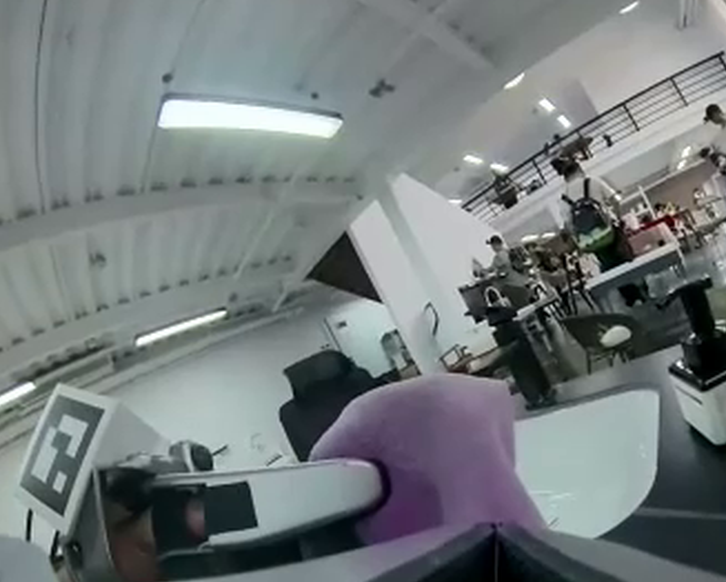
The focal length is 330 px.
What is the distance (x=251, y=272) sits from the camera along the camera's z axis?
4.861 meters

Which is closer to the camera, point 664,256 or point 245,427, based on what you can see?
point 664,256

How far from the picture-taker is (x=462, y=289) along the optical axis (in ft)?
11.450

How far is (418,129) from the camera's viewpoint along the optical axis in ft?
10.515

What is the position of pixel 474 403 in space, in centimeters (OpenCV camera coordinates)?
(5.3, 5.5, 15.4)

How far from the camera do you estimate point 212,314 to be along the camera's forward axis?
14.826 ft

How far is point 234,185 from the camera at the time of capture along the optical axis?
10.231 ft

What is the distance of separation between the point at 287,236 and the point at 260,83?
2396 mm

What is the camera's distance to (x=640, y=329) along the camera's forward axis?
5.016 feet

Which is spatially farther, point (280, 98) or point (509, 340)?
point (280, 98)

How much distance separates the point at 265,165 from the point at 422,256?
5.462 ft

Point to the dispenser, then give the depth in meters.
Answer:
[718,376], 0.149 meters

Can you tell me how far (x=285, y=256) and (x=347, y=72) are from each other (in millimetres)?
3001

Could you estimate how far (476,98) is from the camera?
2771mm

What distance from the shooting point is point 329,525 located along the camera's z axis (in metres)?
0.124

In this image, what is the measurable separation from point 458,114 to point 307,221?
220.9 centimetres

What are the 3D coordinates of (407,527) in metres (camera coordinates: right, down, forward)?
(0.012, 0.100, 0.123)

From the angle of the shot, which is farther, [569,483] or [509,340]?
[509,340]
